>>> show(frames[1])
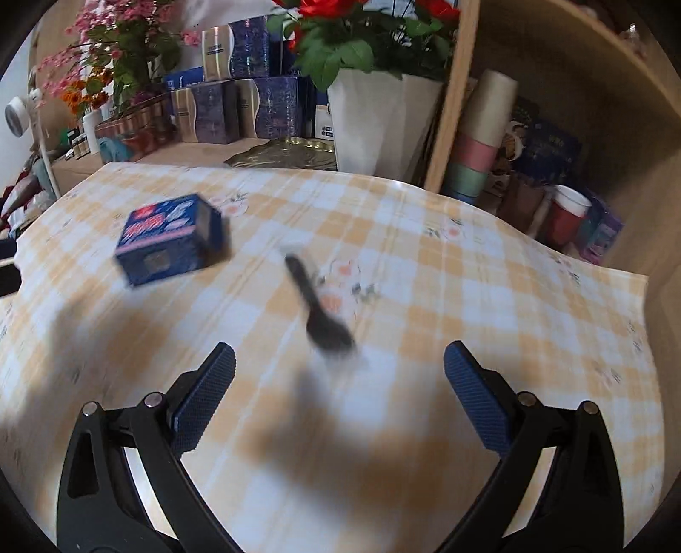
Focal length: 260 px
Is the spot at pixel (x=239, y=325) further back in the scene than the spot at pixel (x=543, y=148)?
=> no
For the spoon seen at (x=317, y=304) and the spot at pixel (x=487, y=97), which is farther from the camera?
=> the spot at pixel (x=487, y=97)
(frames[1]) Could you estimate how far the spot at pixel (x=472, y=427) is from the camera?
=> 5.4 in
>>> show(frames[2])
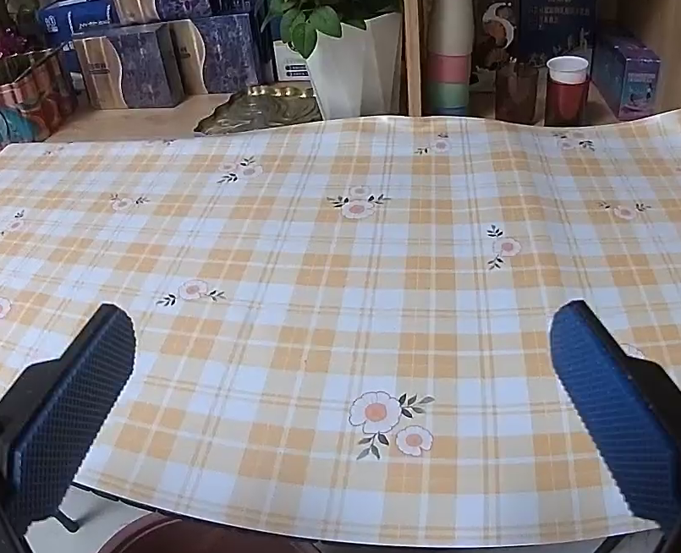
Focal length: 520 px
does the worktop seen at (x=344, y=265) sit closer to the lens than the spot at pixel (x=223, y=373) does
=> no
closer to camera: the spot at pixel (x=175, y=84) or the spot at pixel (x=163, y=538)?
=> the spot at pixel (x=163, y=538)
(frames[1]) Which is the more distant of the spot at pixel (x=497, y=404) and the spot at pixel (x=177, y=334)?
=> the spot at pixel (x=177, y=334)
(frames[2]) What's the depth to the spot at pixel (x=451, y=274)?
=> 19.9 in
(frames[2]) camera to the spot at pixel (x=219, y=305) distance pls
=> 19.6 in
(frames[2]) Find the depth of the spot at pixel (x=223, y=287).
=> 20.3 in
